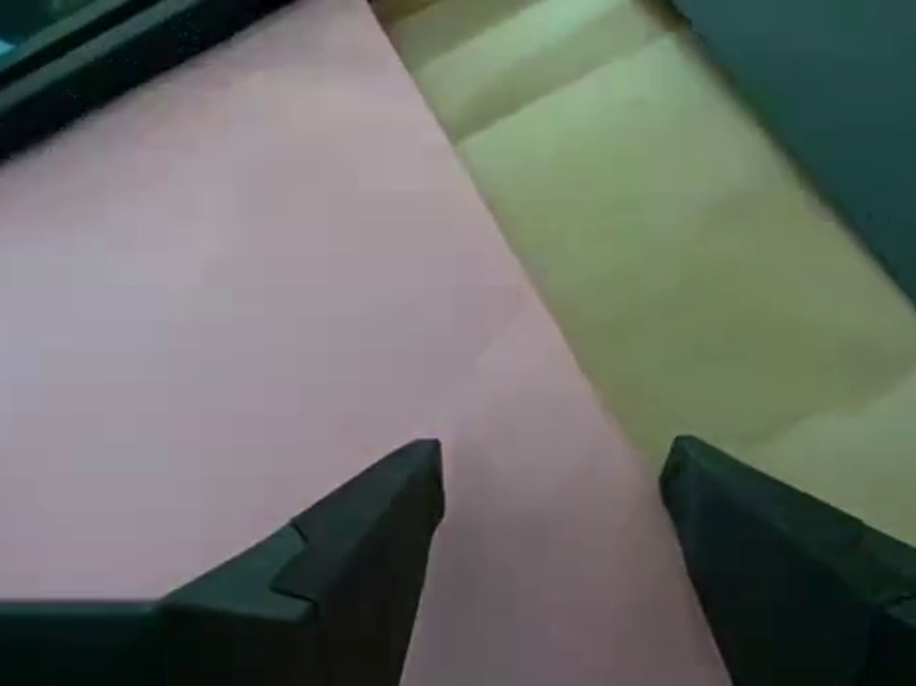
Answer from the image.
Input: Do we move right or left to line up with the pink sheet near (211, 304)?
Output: Left
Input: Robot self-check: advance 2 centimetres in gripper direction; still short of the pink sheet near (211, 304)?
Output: Yes
